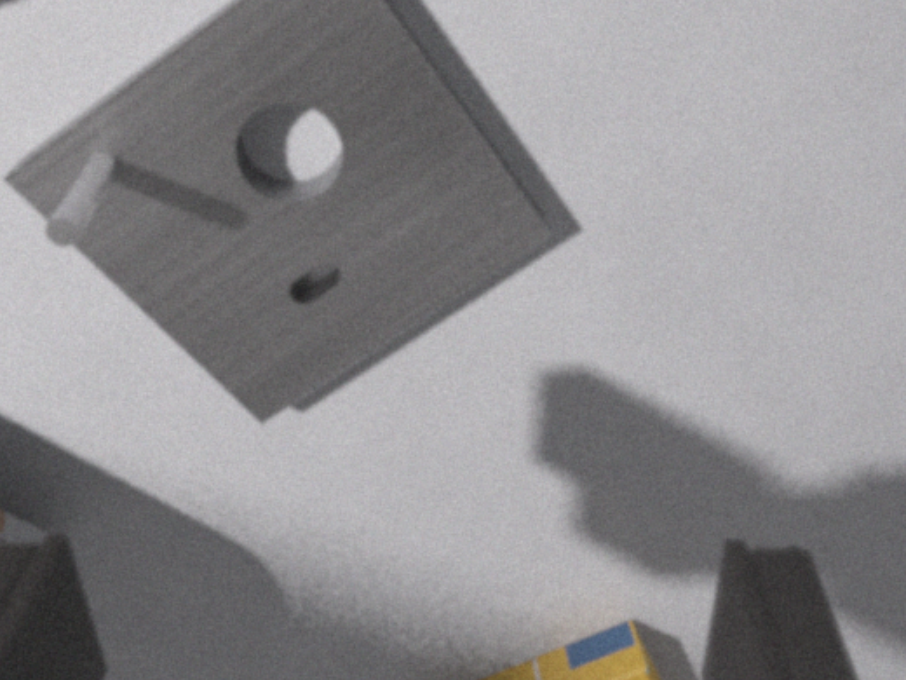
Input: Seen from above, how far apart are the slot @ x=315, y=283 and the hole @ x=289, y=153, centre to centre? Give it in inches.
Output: 1 inch.
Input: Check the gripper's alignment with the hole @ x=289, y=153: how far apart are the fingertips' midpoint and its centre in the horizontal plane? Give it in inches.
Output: 1 inch.
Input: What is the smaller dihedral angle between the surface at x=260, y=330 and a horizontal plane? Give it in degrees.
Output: 0°.
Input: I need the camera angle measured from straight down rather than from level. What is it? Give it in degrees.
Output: 33°.
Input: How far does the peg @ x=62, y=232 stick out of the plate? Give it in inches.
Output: 1 inch.
